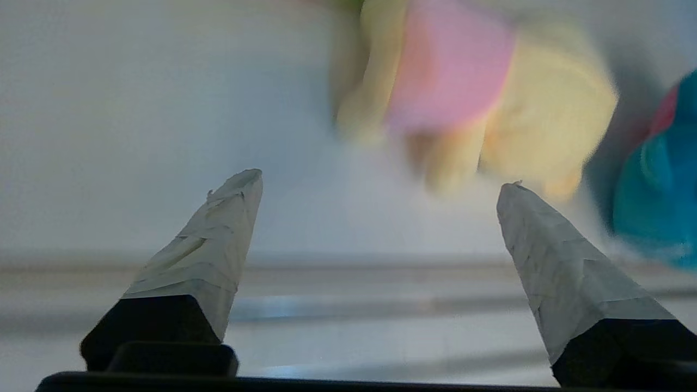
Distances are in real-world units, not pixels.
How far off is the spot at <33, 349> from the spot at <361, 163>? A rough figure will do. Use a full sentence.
The distance from the spot at <361, 163> to the spot at <33, 349> is 206 mm.
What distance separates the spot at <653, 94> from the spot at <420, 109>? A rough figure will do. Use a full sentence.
A straight line from the spot at <653, 94> to the spot at <420, 109> would be 319 mm long.
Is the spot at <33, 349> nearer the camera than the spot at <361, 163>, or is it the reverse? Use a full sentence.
Of the spot at <33, 349> and the spot at <361, 163>, the one in front from the camera's view is the spot at <33, 349>.
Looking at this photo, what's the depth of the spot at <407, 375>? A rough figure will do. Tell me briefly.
The depth of the spot at <407, 375> is 234 mm.
